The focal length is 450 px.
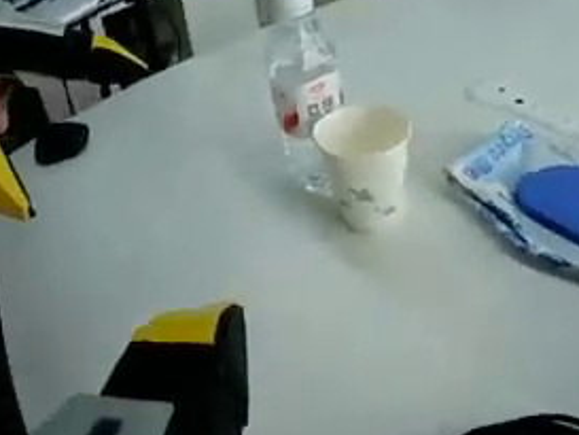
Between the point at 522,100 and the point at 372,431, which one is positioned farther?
the point at 522,100

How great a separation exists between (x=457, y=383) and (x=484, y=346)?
3.2 centimetres

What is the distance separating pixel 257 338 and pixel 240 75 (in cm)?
44.3

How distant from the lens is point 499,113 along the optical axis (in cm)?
43.9

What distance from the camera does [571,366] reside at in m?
0.231

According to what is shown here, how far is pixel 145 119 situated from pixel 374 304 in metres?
0.441

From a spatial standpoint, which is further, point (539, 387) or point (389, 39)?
point (389, 39)

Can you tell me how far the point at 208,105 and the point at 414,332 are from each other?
0.428 m

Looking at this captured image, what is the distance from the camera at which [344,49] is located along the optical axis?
647mm

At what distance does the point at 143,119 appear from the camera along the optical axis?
0.614 metres

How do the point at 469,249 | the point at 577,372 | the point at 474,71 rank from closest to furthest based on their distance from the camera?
the point at 577,372 → the point at 469,249 → the point at 474,71

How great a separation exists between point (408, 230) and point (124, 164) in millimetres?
359

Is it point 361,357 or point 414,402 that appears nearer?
point 414,402

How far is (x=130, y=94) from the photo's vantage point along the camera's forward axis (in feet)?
2.284

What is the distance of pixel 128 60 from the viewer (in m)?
0.298

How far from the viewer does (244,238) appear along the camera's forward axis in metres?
0.397

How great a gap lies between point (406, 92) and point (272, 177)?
0.202 metres

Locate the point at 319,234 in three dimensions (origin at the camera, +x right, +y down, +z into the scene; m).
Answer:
(0.024, 0.014, 0.377)

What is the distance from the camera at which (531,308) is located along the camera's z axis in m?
0.271

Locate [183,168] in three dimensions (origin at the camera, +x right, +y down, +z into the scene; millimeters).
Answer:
(-121, -47, 499)

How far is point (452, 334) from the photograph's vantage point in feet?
0.912

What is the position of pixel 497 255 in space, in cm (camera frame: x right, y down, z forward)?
(15.1, 3.2, 31.0)

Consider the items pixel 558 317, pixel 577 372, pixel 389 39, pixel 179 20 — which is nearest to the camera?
pixel 577 372
